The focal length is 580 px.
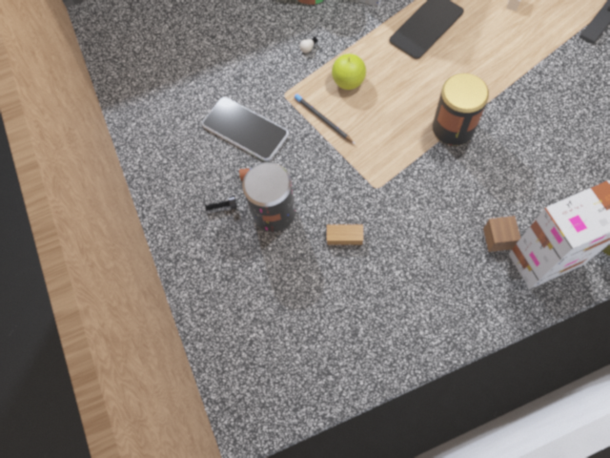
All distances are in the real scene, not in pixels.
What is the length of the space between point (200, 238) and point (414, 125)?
419 millimetres

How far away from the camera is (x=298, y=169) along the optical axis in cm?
100.1

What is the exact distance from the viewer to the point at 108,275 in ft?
2.043

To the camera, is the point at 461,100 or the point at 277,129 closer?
the point at 461,100

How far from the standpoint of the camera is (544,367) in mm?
1447

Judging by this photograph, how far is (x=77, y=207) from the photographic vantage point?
0.614 metres

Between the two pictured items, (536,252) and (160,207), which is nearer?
(536,252)

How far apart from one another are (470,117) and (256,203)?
1.199 ft

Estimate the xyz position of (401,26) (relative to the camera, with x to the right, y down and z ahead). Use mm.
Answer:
(183, -383, 1096)

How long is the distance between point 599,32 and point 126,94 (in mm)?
880

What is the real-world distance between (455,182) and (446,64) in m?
0.243

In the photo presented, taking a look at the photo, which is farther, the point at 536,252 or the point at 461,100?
the point at 461,100

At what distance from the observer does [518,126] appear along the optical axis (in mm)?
1010

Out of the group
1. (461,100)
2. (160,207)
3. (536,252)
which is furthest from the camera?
(160,207)

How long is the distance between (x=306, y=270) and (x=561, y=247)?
37.8 cm

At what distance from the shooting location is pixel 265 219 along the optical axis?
90.8 centimetres

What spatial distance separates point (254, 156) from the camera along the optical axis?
101.6cm

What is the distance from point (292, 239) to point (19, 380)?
0.983 meters

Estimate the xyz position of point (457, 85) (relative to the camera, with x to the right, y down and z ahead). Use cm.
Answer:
(24.1, -22.7, 91.8)

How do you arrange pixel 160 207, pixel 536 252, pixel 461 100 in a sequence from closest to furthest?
1. pixel 536 252
2. pixel 461 100
3. pixel 160 207

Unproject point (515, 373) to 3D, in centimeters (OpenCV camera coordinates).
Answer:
(52.4, 36.0, 144.5)

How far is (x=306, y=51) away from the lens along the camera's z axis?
1.082 m

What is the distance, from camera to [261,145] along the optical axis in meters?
1.014
